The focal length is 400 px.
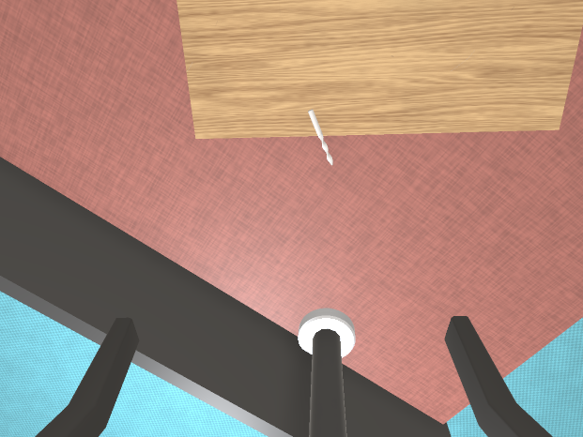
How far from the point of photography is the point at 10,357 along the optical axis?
1585mm

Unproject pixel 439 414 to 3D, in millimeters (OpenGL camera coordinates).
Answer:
(260, -345, -700)

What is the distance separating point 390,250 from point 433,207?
8.6 cm

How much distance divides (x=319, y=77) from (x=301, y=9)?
0.253 ft

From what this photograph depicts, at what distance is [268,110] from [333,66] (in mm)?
97

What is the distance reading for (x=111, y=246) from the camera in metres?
0.559

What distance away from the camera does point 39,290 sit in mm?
440

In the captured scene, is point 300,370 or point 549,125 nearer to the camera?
point 549,125

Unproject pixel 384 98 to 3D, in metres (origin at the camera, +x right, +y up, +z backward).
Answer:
(0.115, 0.148, -0.495)

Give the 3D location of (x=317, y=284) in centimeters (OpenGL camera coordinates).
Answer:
(4.0, -10.1, -61.2)

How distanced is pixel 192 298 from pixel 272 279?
121 mm

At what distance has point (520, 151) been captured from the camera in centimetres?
50.9

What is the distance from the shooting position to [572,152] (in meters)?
0.505

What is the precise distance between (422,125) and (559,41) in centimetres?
16.9

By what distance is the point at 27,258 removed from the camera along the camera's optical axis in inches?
18.22

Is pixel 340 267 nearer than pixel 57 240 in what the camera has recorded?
No

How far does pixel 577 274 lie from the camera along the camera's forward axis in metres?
0.572

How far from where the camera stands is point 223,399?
1.558ft

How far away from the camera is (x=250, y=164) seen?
0.543 m

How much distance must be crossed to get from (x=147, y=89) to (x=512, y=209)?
507 millimetres
